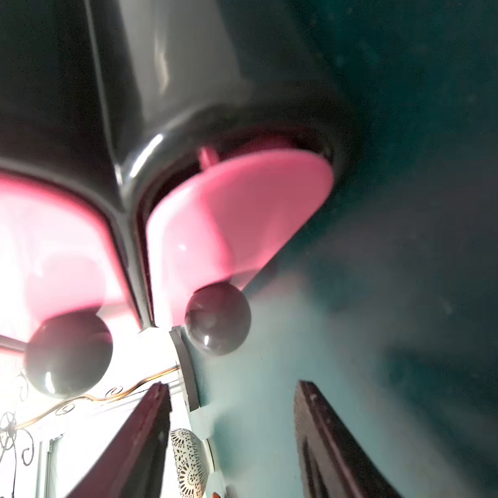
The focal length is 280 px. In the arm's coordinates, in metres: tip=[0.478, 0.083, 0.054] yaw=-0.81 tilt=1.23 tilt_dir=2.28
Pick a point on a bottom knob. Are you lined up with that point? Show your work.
Bottom knob: at (217, 316)
Spot straight below the gripper: (331, 368)
Error right in the image ~ -0.026 m
Error up in the image ~ 0.013 m
Image right, in the arm's axes = (cos(yaw), sin(yaw)) = (cos(-0.81), sin(-0.81)) = (0.689, -0.724)
Image up, in the arm's axes = (-sin(yaw), cos(yaw)) = (0.724, 0.689)
Move = error right * image right + error up * image up = -0.026 * (0.689, -0.724) + 0.013 * (0.724, 0.689) = (-0.009, 0.028) m
Target = tip + move = (0.478, 0.083) + (-0.009, 0.028) = (0.469, 0.111) m
Distance to move = sqrt((-0.009)**2 + 0.028**2) = 0.029 m
Lined up (within 0.02 m)? 0.029 >= 0.02, so no
